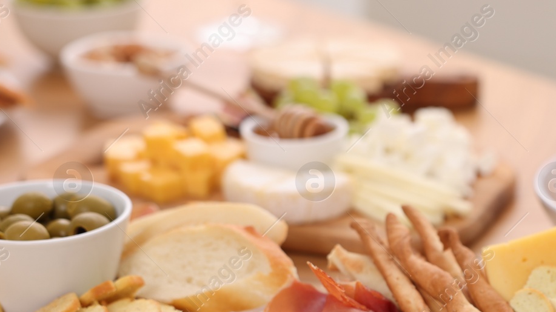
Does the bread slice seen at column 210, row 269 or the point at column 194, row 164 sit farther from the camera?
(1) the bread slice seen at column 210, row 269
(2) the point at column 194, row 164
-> 2
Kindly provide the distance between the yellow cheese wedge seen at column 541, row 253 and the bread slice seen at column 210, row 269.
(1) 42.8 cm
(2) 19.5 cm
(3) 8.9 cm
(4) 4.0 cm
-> 2
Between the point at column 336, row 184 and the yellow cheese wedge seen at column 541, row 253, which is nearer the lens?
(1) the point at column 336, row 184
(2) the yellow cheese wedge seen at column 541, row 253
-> 2
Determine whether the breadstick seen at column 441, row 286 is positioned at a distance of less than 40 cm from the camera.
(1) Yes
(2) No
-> 2
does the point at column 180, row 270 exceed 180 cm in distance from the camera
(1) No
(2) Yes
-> 1
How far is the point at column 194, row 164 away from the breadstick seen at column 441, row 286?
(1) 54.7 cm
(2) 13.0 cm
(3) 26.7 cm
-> 3
